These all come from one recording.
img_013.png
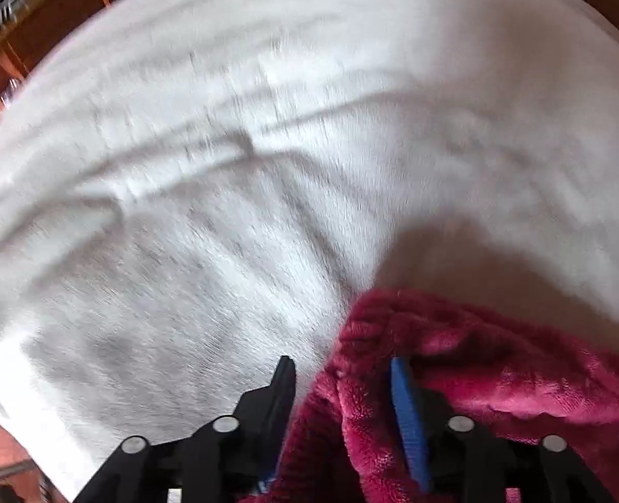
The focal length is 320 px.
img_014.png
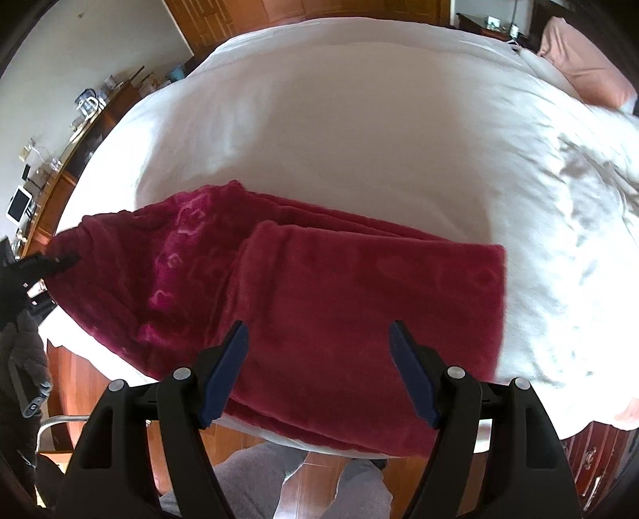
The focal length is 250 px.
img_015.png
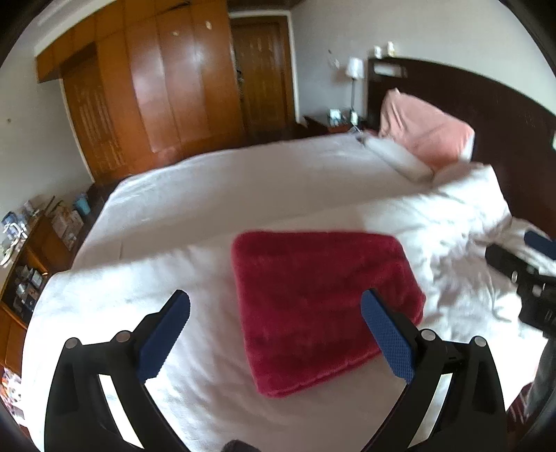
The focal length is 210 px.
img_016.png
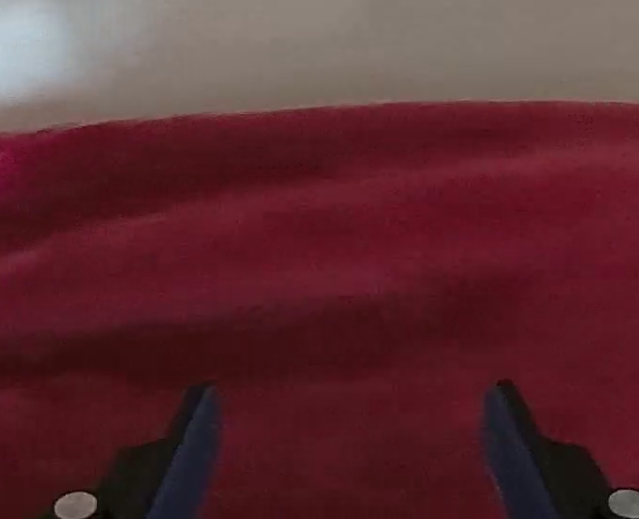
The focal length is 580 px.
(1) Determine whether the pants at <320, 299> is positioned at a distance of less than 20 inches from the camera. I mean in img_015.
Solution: Yes.
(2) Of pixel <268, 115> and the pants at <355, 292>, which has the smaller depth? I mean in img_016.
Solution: pants at <355, 292>
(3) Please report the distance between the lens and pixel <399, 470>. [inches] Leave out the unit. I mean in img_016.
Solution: 6.1
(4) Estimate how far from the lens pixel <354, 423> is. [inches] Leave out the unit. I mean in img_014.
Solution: 7.4
